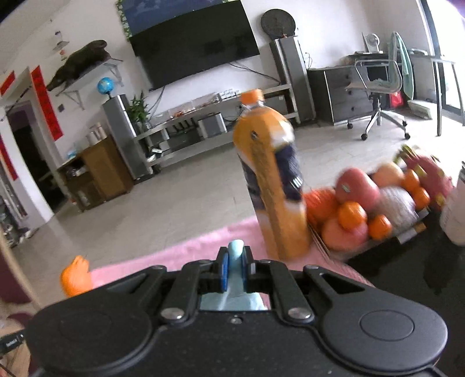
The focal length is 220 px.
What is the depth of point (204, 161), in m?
2.118
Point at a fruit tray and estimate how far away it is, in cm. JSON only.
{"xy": [407, 233], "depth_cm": 32.0}
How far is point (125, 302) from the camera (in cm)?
5.7
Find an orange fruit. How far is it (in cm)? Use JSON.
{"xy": [351, 214], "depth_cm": 30.2}
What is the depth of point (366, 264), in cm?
31.6
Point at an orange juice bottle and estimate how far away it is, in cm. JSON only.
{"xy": [264, 135], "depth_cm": 26.0}
